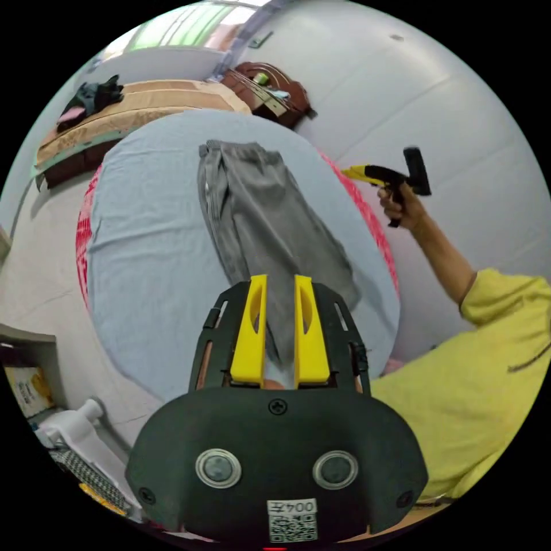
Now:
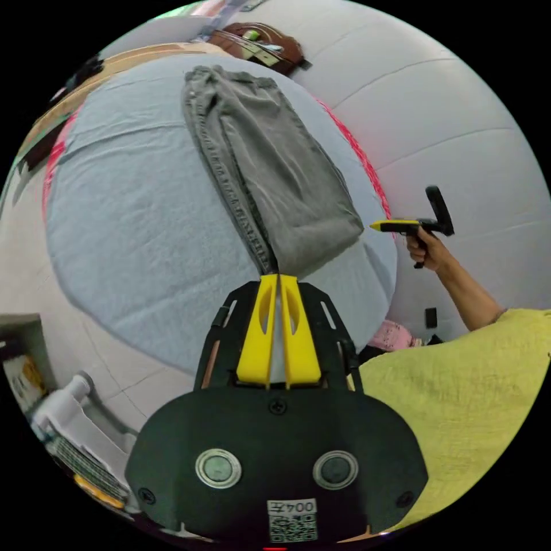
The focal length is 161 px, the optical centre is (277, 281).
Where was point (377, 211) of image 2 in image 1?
[380, 267]
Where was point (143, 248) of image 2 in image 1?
[182, 345]
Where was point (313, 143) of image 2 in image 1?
[316, 222]
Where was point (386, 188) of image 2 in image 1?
[389, 236]
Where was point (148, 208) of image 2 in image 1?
[182, 313]
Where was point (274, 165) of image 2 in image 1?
[279, 259]
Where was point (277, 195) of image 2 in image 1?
[281, 291]
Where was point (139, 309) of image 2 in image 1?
[182, 386]
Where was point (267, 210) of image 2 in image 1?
[272, 315]
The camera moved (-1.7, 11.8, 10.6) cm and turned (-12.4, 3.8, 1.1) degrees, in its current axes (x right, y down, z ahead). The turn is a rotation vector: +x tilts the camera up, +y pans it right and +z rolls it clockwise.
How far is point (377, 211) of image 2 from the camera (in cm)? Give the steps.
In image 1: (380, 267)
Lens distortion: too large to triangulate
Depth: about 79.2 cm
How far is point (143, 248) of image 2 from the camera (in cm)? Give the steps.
In image 1: (182, 345)
Lens distortion: too large to triangulate
Depth: about 18.0 cm
